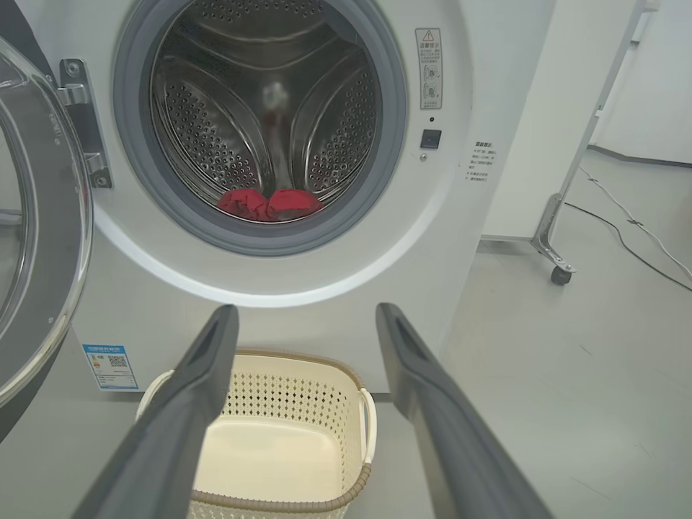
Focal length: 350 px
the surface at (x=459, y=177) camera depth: 16.8 in.
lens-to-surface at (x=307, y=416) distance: 21.0 in.
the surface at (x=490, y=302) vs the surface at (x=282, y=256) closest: The surface at (x=282, y=256).
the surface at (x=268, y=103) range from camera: 26.3 in.
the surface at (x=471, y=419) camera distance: 2.6 in.
